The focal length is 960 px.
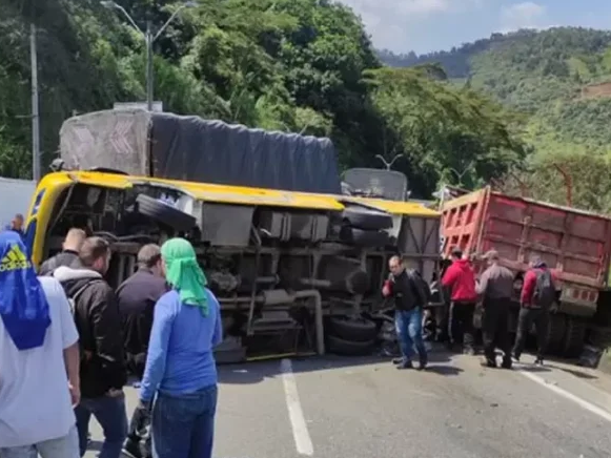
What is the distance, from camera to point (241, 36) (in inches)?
2140

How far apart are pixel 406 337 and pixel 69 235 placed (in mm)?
7522

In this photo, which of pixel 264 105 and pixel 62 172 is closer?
pixel 62 172

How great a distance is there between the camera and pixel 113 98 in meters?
40.5

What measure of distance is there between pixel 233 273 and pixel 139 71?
109 ft

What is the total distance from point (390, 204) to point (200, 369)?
10480 millimetres

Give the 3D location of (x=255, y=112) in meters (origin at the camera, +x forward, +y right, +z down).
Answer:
(51.64, -2.71, -6.24)

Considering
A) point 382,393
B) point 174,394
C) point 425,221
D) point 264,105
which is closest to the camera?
point 174,394

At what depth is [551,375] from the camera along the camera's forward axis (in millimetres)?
13003

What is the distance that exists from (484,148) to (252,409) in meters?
59.7

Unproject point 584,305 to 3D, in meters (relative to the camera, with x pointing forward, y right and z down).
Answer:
(14.83, 4.30, 1.18)

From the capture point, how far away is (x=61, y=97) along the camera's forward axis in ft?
119

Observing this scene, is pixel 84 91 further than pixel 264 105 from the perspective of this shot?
No

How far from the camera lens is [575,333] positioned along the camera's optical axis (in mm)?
15356

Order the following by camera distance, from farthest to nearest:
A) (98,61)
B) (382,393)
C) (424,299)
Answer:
1. (98,61)
2. (424,299)
3. (382,393)

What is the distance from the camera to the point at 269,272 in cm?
1298

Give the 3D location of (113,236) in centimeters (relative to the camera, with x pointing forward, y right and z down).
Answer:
(1125, -225, 9)

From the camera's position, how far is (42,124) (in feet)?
112

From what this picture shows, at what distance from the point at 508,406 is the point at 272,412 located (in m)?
2.75

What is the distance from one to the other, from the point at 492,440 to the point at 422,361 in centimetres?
410

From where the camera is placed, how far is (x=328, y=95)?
59560mm

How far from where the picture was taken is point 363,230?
1393cm

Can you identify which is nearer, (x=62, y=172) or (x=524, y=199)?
(x=62, y=172)
